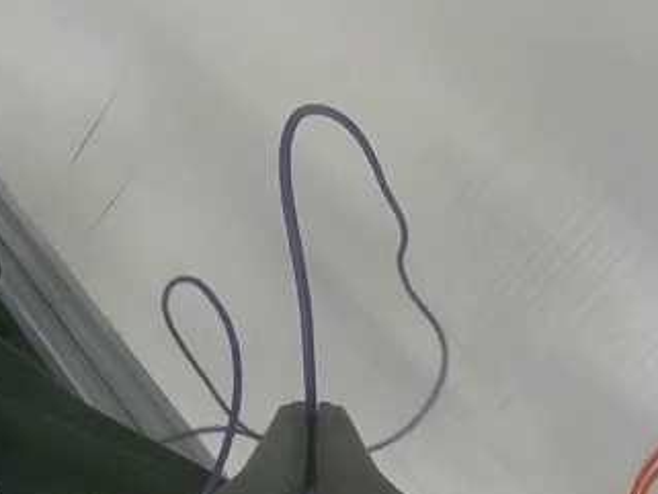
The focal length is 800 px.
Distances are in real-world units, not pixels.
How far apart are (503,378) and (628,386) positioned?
47 millimetres

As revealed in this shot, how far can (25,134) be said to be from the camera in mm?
474

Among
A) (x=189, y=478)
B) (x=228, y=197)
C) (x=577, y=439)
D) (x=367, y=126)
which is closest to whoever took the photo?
(x=189, y=478)

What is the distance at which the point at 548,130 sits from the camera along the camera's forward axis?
1.053ft

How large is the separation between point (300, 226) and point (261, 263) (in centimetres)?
2.7

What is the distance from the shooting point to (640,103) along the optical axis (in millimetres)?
306

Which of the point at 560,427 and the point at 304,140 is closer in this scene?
the point at 560,427

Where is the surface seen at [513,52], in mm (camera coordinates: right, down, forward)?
(74, -77, 333)

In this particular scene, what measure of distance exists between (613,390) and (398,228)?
0.111m

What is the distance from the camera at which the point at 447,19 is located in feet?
1.148

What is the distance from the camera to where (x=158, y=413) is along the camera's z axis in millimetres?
396

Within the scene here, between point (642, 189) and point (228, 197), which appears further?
point (228, 197)

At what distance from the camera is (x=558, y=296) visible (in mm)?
308

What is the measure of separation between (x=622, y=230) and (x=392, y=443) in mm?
125

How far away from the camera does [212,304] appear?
38.9 cm

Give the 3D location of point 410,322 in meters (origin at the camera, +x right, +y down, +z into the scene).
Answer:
(0.034, 0.032, 0.337)

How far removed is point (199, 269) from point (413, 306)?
11.6cm

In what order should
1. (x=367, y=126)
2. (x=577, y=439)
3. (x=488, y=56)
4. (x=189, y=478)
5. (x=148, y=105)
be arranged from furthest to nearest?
1. (x=148, y=105)
2. (x=367, y=126)
3. (x=488, y=56)
4. (x=577, y=439)
5. (x=189, y=478)

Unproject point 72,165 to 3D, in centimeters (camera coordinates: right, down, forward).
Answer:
(-14.3, -4.5, 45.1)

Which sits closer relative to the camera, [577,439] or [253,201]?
[577,439]

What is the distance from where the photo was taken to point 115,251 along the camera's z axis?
1.397 ft

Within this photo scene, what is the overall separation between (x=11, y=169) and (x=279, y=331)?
0.215 m

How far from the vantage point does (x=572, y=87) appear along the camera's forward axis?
31.9cm
